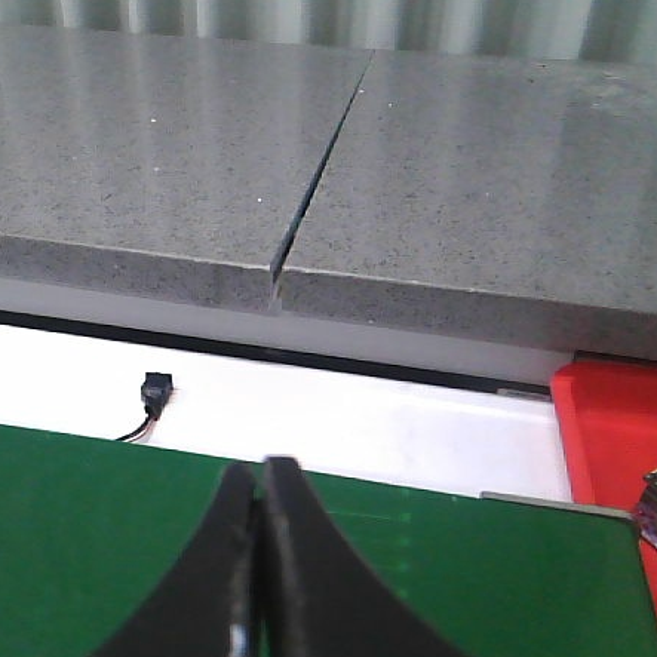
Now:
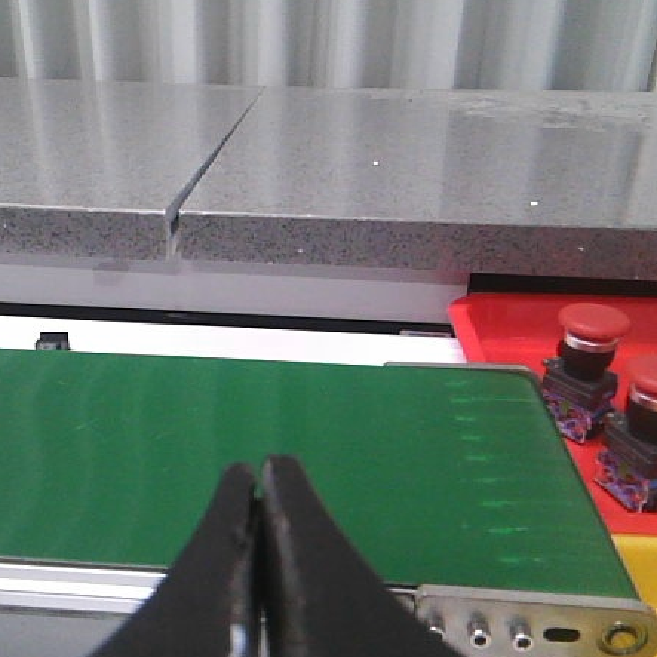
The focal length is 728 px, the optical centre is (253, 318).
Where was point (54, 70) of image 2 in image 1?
[156, 19]
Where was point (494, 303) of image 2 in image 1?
[600, 375]
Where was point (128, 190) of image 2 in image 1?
[233, 231]
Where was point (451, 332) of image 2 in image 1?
[550, 399]
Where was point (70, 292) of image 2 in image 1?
[173, 323]
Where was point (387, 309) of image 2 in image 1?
[486, 367]
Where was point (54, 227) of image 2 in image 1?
[161, 272]
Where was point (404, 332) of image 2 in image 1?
[502, 392]
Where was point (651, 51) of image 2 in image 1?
out of view
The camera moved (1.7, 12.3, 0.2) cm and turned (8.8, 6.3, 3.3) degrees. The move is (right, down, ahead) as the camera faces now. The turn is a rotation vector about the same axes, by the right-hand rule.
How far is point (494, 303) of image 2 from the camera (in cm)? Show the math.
Same point in image 1: (600, 375)
Lens distortion: small
Corrected for the turn = (600, 375) rotated by (-8.8, -6.3, -3.3) degrees = (518, 467)
Shift in y = 467 - 303 = 164 px
Pixels from centre = 467 - 318 = 149 px
Depth = (focal length × move down - pixels from centre × move ahead) / shift = (728 × 12.3 - 149 × 0.2) / 164 = (8954.4 - 29.8) / 164 = 8924.6 / 164 = 54.4 cm
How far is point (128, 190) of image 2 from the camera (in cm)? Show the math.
Same point in image 1: (233, 231)
Lens distortion: small
Corrected for the turn = (233, 231) rotated by (-8.8, -6.3, -3.3) degrees = (151, 347)
Shift in y = 347 - 190 = 157 px
Pixels from centre = 347 - 318 = 29 px
Depth = (focal length × move down - pixels from centre × move ahead) / shift = (728 × 12.3 - 29 × 0.2) / 157 = (8954.4 - 5.8) / 157 = 8948.6 / 157 = 57.0 cm
